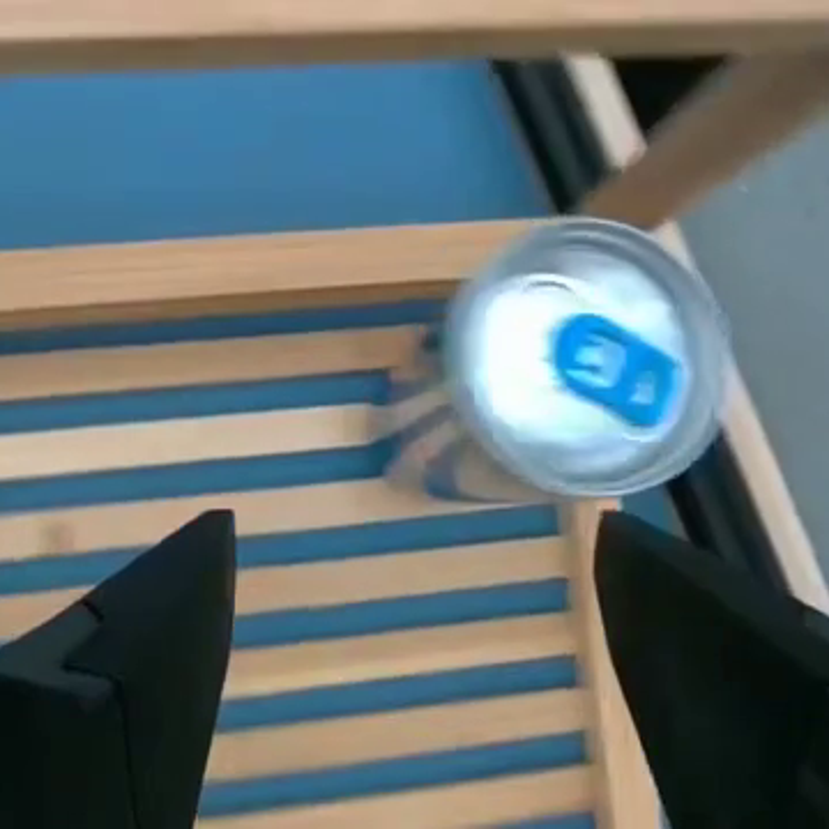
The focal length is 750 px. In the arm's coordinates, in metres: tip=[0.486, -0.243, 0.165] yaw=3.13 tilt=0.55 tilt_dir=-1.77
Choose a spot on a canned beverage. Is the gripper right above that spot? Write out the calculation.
Canned beverage: at (558, 392)
Going straight down, the gripper lands at: (341, 550)
Offset right in the picture: about 0.025 m
Offset up in the picture: about 0.026 m
Picture right, in the arm's axes = (cos(yaw), sin(yaw)) = (cos(3.13), sin(3.13)) = (-1.000, 0.012)
Picture up, in the arm's axes = (-sin(yaw), cos(yaw)) = (-0.012, -1.000)
Move = offset right * picture right + offset up * picture up = 0.025 * (-1.000, 0.012) + 0.026 * (-0.012, -1.000) = (-0.025, -0.026) m
Goal = tip + move = (0.486, -0.243) + (-0.025, -0.026) = (0.461, -0.269) m
Length of the move = sqrt((-0.025)^2 + (-0.026)^2) = 0.036 m
Lined up (within 0.02 m)? 0.036 >= 0.02, so no
